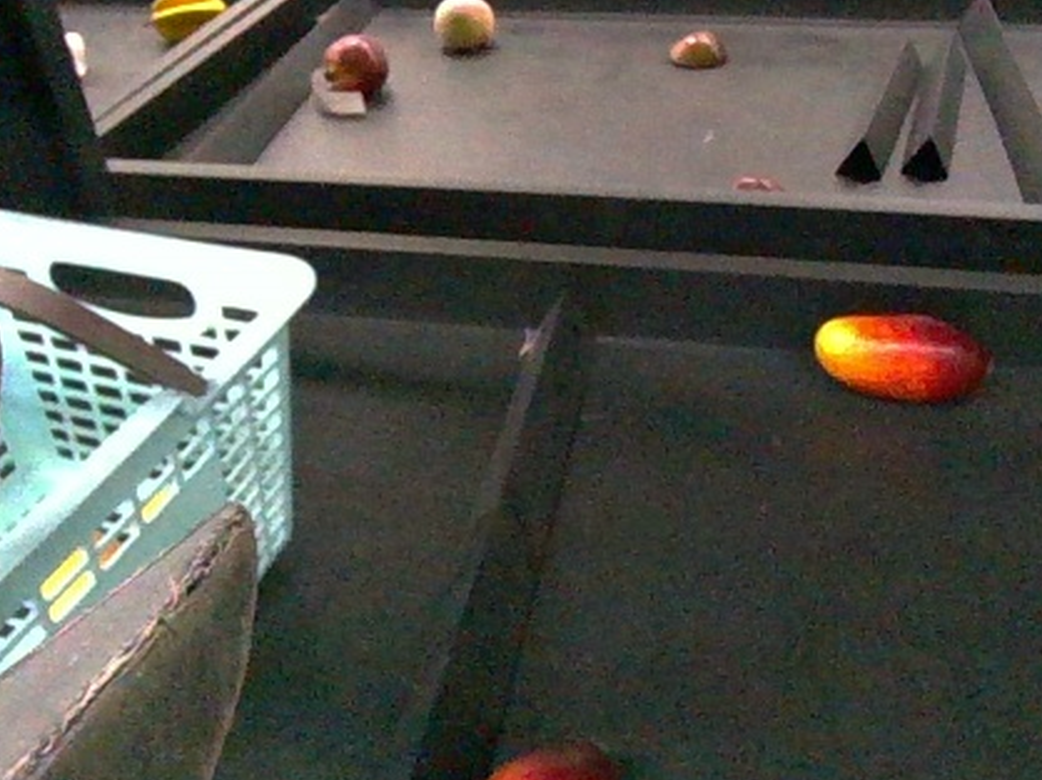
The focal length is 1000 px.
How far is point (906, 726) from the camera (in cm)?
53.3
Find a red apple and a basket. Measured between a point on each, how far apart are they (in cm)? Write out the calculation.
Red apple: pixel (357, 61), depth: about 127.1 cm
Basket: pixel (113, 462), depth: about 43.3 cm
Gap across the image: about 40.6 cm
Depth gap = 127.1 - 43.3 = 83.8 cm
Distance = sqrt(gap across the image^2 + depth gap^2) = sqrt(40.6^2 + 83.8^2) = 93.1 cm
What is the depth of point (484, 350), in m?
0.83
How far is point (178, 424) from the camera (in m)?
0.47
